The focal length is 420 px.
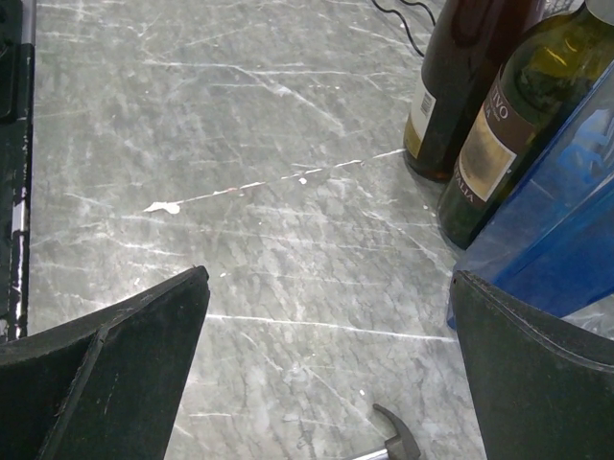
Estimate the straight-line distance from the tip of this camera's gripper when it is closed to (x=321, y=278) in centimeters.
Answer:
22.1

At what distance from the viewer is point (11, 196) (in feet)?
1.373

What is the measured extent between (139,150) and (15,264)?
14.9cm

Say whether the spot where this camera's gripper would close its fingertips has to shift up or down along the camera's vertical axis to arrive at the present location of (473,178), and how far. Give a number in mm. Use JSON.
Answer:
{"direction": "up", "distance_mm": 55}

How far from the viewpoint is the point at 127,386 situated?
0.100 m

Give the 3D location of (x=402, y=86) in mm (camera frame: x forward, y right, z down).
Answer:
(463, 109, -162)

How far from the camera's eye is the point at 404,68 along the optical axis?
47.5 cm

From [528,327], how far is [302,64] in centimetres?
45.2

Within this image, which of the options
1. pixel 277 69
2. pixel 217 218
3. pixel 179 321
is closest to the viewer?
pixel 179 321

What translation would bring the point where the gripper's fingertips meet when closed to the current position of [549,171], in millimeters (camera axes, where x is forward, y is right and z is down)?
(45, 112, -47)

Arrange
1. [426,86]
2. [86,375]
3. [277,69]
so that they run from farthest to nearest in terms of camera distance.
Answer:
1. [277,69]
2. [426,86]
3. [86,375]

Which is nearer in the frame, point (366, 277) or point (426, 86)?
point (426, 86)

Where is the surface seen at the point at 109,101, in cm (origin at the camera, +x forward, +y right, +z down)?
(46.8, -21.2, -14.0)

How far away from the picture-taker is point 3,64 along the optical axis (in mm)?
481

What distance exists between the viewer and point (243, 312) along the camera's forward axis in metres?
0.359

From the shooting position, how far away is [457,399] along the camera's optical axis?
320 mm

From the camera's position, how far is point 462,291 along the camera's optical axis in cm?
13.1

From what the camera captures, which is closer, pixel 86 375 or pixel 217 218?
pixel 86 375

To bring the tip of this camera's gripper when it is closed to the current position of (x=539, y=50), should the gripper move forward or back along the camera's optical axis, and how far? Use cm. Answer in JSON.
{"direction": "forward", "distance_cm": 6.9}

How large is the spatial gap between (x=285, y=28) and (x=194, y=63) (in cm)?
11.9

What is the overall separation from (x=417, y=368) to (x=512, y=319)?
10.23 inches

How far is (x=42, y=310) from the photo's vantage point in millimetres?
369

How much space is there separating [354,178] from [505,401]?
329mm

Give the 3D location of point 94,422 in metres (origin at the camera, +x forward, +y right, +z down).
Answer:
(0.087, -0.043, 0.039)

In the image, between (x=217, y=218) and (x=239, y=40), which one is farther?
(x=239, y=40)

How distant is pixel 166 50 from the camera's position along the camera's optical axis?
0.499 metres

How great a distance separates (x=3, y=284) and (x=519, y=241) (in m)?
0.411
